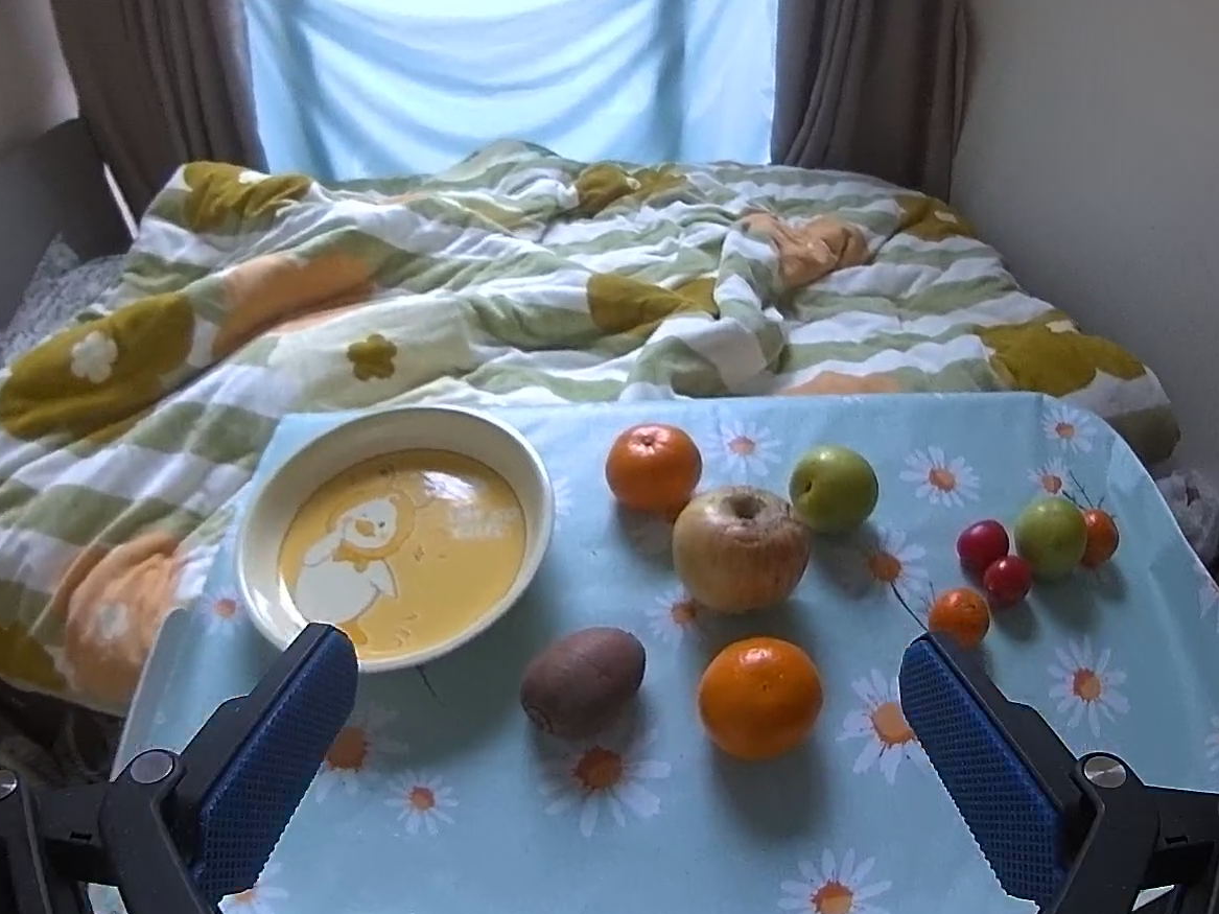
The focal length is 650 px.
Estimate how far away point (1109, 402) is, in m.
0.615
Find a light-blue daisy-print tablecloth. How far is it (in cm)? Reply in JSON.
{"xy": [636, 895], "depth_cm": 23.7}
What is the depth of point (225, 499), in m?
0.659
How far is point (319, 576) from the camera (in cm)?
35.5
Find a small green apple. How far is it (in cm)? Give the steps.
Location: (834, 488)
Edges: (800, 457), (865, 522)
Span in the image = √((865 - 800)² + (522 - 457)²) = 92 px
Physical span ≈ 5.5 cm
Depth = focal length · physical span / span in the image = 650 · 5.5 / 92 = 38.9 cm
